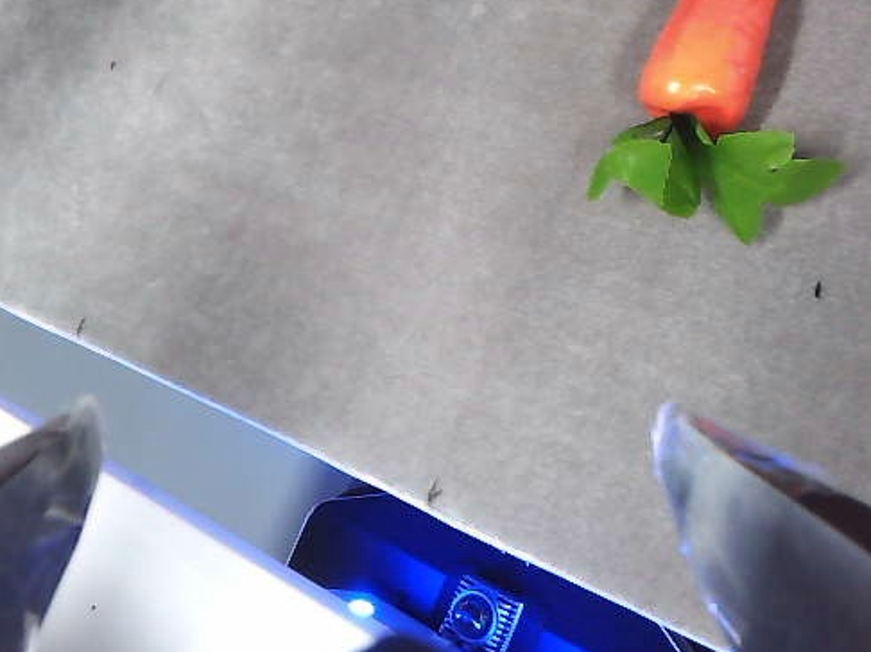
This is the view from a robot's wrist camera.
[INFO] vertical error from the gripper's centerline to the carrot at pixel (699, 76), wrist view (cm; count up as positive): +3.2
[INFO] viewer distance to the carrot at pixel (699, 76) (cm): 29.5
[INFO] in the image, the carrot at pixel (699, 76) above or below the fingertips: above
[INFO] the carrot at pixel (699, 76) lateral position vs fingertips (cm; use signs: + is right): +11.5
